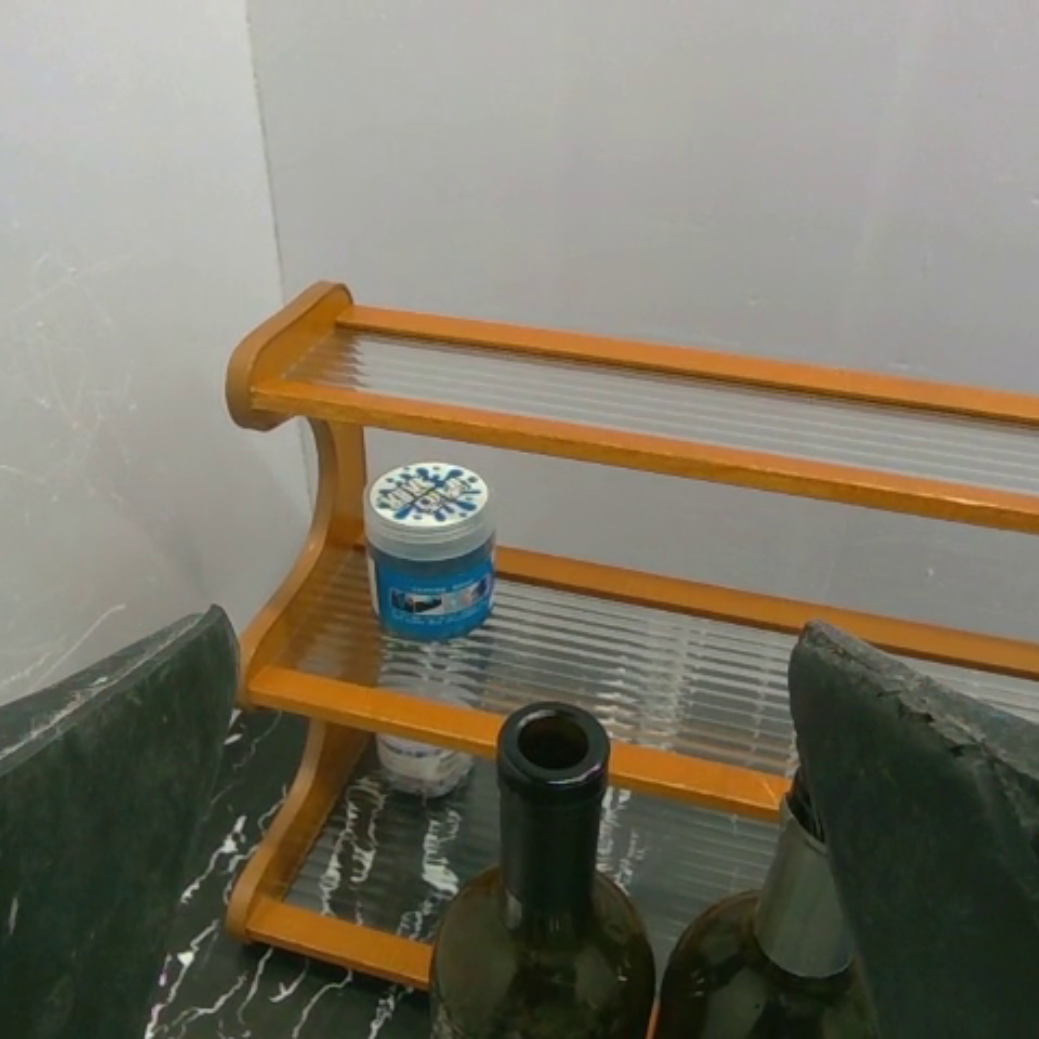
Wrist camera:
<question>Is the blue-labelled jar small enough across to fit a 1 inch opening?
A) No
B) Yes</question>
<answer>A)</answer>
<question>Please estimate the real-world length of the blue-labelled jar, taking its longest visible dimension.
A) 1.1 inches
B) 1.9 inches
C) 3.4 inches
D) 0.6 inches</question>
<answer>C)</answer>
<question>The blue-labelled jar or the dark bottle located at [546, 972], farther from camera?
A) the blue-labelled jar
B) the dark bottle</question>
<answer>A)</answer>
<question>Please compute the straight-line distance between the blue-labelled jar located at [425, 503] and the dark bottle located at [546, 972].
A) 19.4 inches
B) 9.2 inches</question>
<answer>B)</answer>
